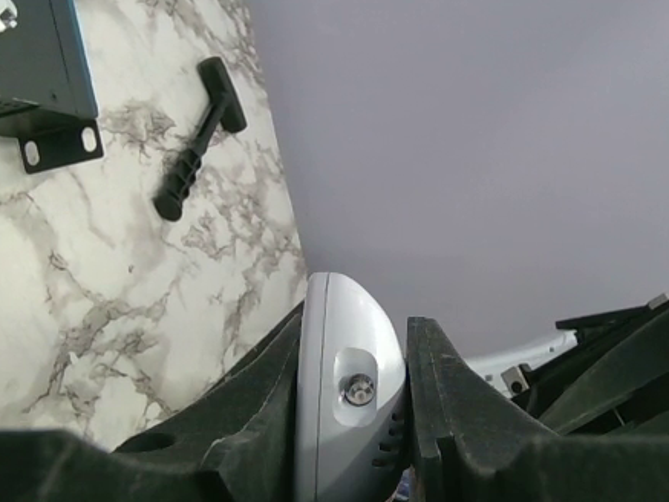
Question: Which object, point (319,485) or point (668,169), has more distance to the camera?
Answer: point (668,169)

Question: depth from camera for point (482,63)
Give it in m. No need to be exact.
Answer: 0.76m

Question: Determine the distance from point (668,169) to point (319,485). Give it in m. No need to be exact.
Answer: 0.77m

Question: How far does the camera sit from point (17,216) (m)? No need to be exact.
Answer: 0.31m

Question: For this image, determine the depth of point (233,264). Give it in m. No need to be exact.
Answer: 0.57m

